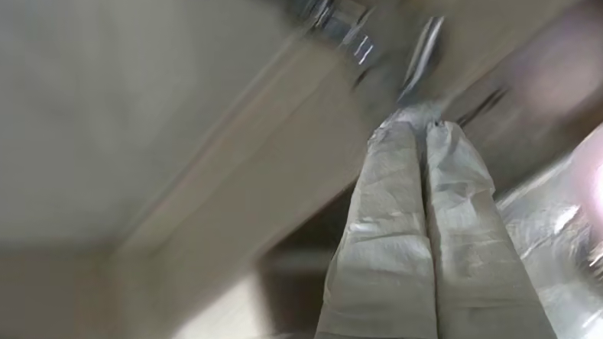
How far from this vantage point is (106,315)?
581mm

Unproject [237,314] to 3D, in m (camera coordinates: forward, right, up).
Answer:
(0.474, -0.058, -0.136)

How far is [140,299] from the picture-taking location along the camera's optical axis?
0.593 m

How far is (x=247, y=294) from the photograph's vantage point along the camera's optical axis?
467 mm

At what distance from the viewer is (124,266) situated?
60.2 centimetres

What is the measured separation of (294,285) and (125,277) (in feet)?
0.735

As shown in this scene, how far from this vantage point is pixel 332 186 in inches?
15.19

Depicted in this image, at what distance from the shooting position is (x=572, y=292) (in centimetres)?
44.2

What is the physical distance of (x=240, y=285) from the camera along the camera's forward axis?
0.473 m

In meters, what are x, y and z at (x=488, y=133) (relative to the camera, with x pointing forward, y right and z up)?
(0.389, 0.155, 0.029)

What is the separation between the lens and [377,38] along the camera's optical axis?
1.077 ft

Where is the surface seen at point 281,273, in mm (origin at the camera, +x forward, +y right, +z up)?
(479, -17, -100)

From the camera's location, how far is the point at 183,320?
1.780 feet
